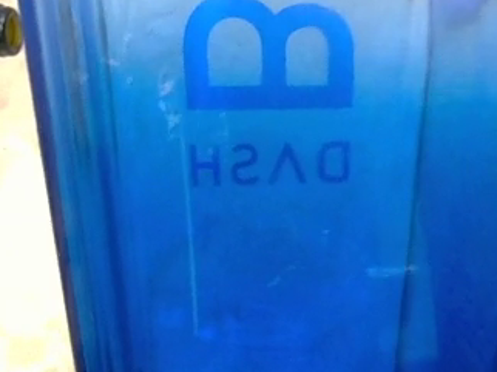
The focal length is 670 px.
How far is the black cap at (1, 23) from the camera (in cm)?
35.5
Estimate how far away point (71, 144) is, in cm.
7.4
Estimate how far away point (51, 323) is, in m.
0.347
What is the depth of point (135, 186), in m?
0.076
